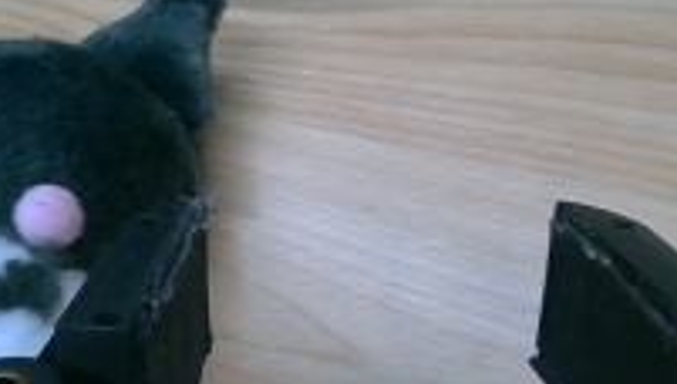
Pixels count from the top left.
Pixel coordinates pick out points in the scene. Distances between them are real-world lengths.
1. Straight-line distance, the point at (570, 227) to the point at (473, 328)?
Approximately 4.5cm.
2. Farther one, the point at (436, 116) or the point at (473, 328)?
The point at (436, 116) is further away.
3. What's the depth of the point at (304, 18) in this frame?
It's 19.3cm away.
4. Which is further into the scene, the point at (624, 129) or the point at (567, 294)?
the point at (624, 129)
